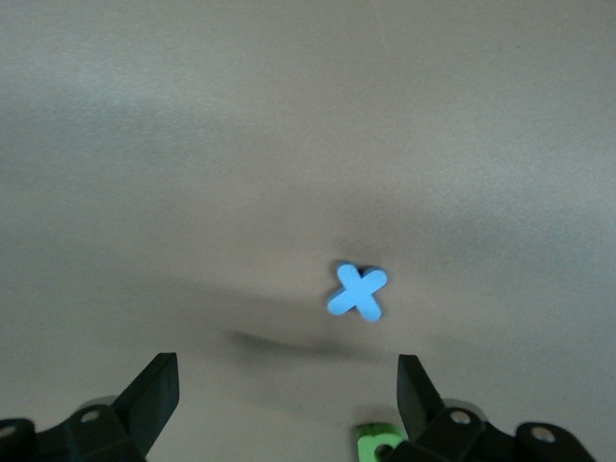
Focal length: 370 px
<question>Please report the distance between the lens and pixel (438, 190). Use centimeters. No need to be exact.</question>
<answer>16 cm</answer>
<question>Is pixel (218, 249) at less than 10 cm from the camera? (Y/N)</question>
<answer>N</answer>
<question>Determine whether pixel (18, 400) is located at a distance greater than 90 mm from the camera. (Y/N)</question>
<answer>Y</answer>
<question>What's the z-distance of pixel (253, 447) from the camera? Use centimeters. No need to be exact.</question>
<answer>19 cm</answer>
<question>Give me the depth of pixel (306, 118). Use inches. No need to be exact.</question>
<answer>6 in</answer>
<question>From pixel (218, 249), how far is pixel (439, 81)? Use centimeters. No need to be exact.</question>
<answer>12 cm</answer>
